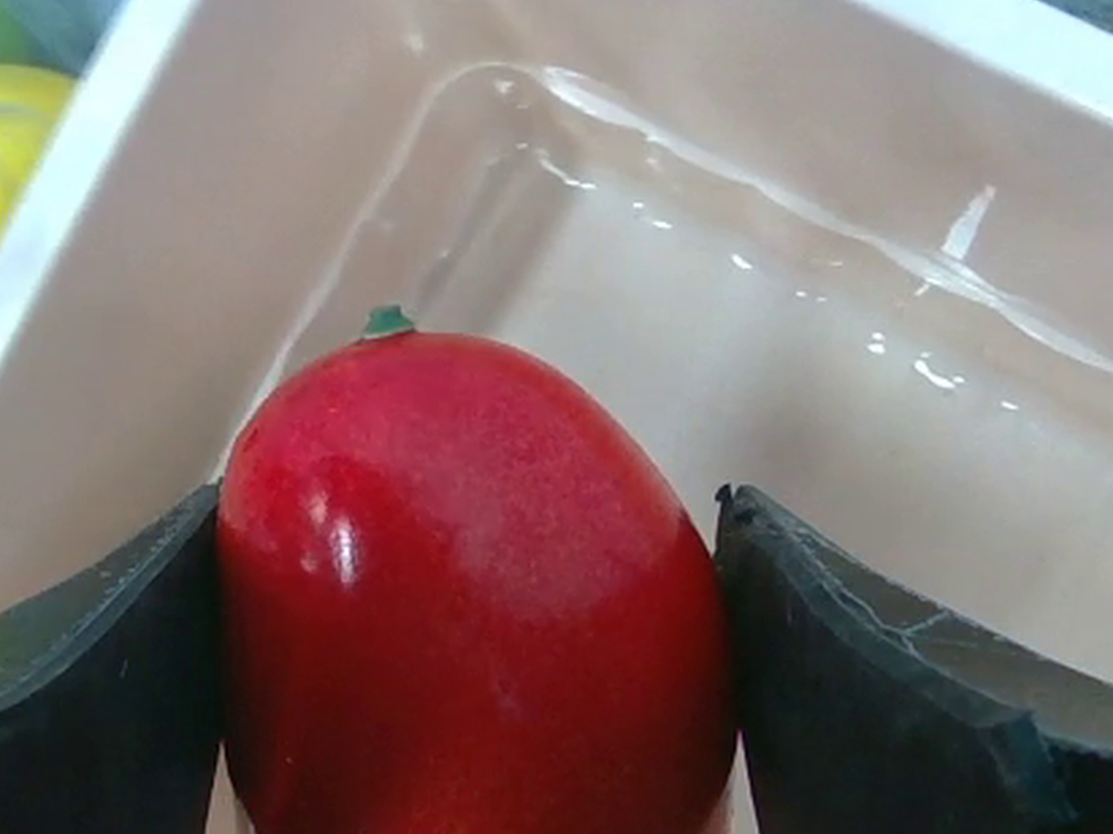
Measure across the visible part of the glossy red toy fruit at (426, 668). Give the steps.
Physical size ≈ 5.8 cm
Opposite edges: (228, 668), (729, 668)
Size in pixels = 729 − 228 = 501 px
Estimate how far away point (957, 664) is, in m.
0.085
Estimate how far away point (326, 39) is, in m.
0.209
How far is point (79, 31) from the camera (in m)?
0.333
